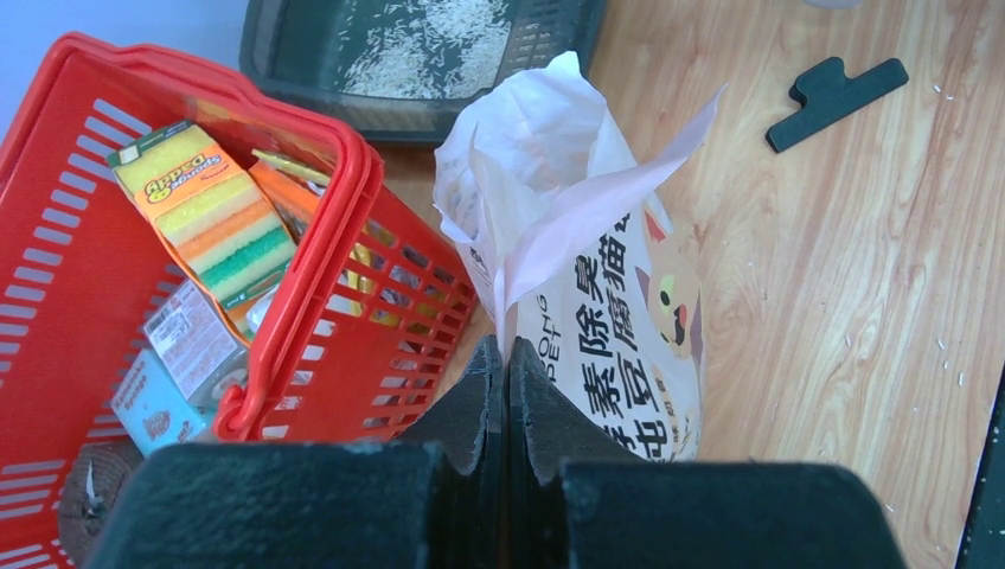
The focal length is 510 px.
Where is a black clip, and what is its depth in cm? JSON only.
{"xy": [832, 95], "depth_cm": 38.4}
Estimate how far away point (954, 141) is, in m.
0.359
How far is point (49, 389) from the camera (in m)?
0.433
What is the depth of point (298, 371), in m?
0.284
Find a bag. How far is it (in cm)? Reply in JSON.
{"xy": [556, 225], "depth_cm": 16.1}
